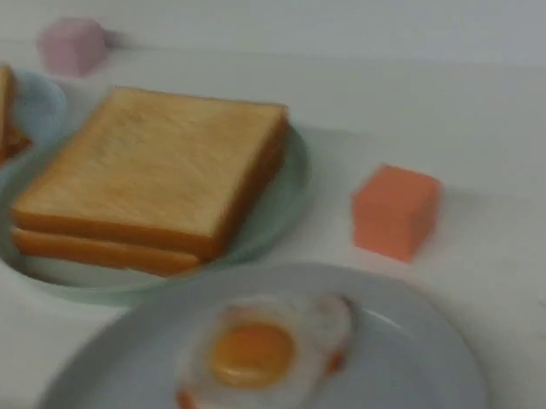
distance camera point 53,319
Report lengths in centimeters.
It's roughly 41.7 cm from the lens.
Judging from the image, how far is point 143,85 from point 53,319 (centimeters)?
I'd say 25.4 cm.
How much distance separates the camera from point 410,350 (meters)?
Its depth is about 0.363 m.
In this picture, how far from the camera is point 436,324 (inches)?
14.2 in, roughly.
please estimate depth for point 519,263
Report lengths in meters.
About 0.406 m from the camera.
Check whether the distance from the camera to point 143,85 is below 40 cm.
No
